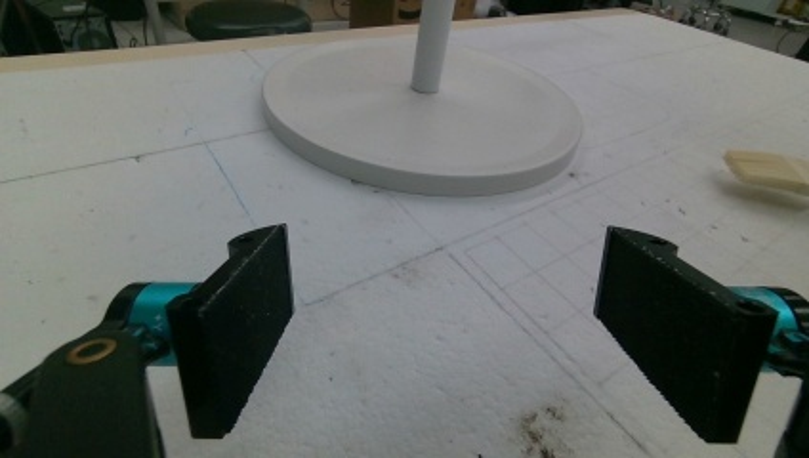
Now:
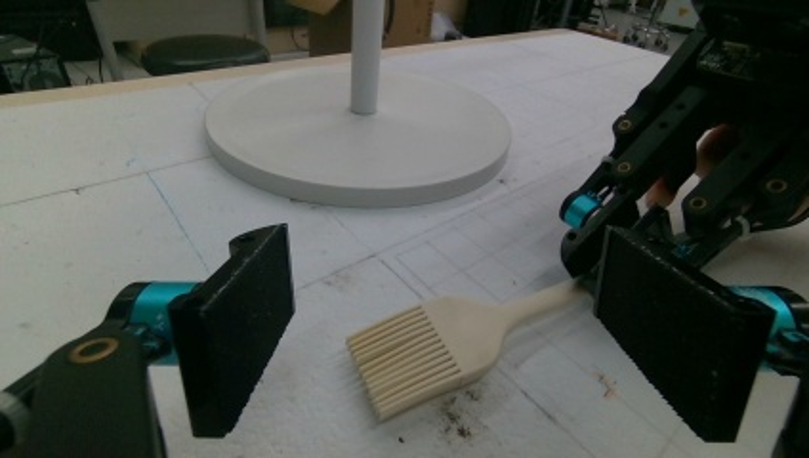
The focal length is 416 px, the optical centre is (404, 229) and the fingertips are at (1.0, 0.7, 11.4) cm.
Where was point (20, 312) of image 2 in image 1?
[87, 283]
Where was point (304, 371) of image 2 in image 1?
[374, 371]
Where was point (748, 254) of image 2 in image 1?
out of view
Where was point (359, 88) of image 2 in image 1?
[423, 64]
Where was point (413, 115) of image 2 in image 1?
[476, 96]
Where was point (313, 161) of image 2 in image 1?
[376, 141]
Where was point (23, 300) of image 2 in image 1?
[90, 271]
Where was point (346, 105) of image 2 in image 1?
[407, 82]
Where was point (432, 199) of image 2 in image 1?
[499, 190]
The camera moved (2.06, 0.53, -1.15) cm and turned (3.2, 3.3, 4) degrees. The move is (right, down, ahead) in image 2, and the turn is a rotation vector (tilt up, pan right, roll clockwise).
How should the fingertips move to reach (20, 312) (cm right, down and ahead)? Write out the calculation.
Match in image 1: (87, 283)
Lens distortion: small
With the camera's turn undone = (87, 283) rotated by (-3.2, -3.3, -4) degrees = (49, 334)
Disparity in x = 49 - 20 = 29 px
Pixels from centre = 49 - 404 = -355 px
Depth = (focal length × move right - pixels from centre × move ahead) / disparity = (416 × 2.06 - (-355) × (-1.15)) / 29 = (856.96 - 408.25) / 29 = 448.71 / 29 = 15.5 cm
Right of the camera ≈ -14.5 cm
Down from the camera ≈ 3.1 cm
From the fingertips = (right, down, depth) - fingertips = (-14.5, 3.1, 15.5) - (1.0, 0.7, 11.4) = (-15.5, 2.4, 4.1) cm
Between the fingers? no
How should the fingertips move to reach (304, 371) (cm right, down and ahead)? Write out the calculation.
Match in image 1: (374, 371)
Lens distortion: small
With the camera's turn undone = (374, 371) rotated by (-3.2, -3.3, -4) degrees = (360, 401)
Disparity in x = 360 - 304 = 56 px
Pixels from centre = 360 - 404 = -44 px
Depth = (focal length × move right - pixels from centre × move ahead) / disparity = (416 × 2.06 - (-44) × (-1.15)) / 56 = (856.96 - 50.6) / 56 = 806.36 / 56 = 14.4 cm
Right of the camera = (x - centre x) × depth / focal length = (304 - 404) × 14.4 / 416 = -3.5 cm
Down from the camera = (y - centre y) × depth / focal length = (371 - 229) × 14.4 / 416 = 4.9 cm
From the fingertips = (right, down, depth) - fingertips = (-3.5, 4.9, 14.4) - (1.0, 0.7, 11.4) = (-4.5, 4.2, 3.0) cm
Between the fingers? no
